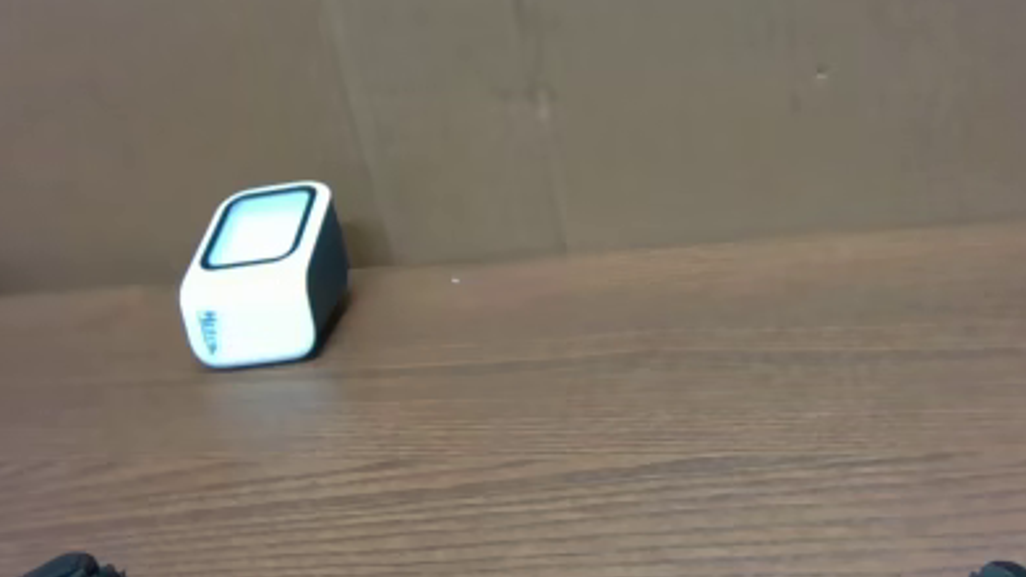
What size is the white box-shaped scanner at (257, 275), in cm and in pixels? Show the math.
True size ≈ 11.7 cm
Opposite edges: (183, 284), (349, 265)
Size in pixels = √((349 - 183)² + (284 - 265)²) = 167 px
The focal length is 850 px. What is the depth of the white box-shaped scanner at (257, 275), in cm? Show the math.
Distance = focal length · true size / size in pixels = 850 · 11.7 / 167 = 59.6 cm
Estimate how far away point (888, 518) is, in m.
0.348
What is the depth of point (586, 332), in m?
0.537
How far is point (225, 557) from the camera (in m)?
0.398
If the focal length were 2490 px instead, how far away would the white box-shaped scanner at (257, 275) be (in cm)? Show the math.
Distance = focal length · true size / size in pixels = 2490 · 11.7 / 167 = 174.4 cm
